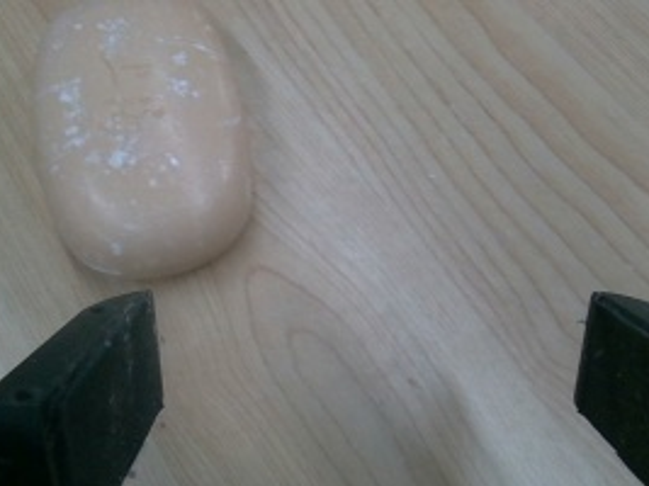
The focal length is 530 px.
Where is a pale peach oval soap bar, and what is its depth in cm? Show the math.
Pixel: (144, 147)
Edge pixels: (42, 149), (245, 124)
Size in the image = √((245 - 42)² + (149 - 124)²) = 205 px
Physical size ≈ 5.3 cm
Distance from the camera = focal length · physical size / size in the image = 530 · 5.3 / 205 = 13.7 cm
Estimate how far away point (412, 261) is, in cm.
15.4
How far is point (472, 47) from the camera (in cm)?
17.8
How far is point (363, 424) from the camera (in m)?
0.14
